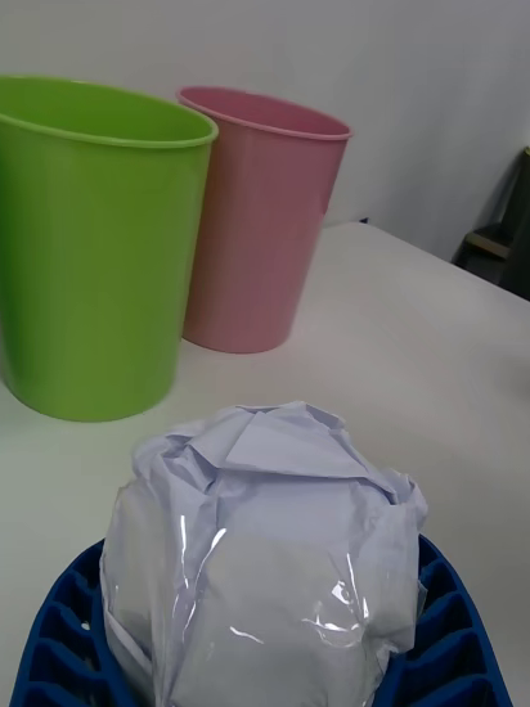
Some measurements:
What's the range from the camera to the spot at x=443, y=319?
692 millimetres from the camera.

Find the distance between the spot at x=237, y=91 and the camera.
Roughly 528 millimetres from the viewpoint.

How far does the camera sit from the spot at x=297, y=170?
Approximately 429 millimetres.

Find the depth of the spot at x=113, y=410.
Its depth is about 412 millimetres.

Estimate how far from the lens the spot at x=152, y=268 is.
355 millimetres or so.

